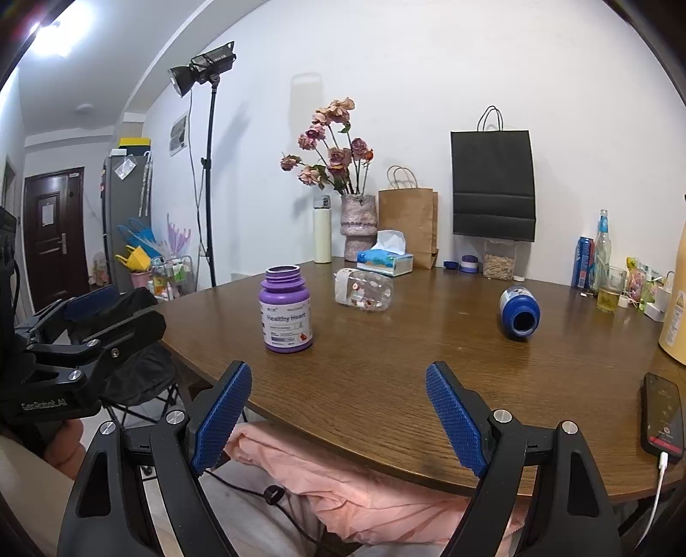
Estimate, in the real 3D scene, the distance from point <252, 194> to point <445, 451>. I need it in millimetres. 1413 millimetres
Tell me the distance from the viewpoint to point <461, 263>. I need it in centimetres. 78.9 centimetres
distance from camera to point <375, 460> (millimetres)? 158 millimetres
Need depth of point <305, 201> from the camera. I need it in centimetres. 112.2 centimetres
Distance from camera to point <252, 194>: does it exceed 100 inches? No
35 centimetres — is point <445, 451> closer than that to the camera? Yes
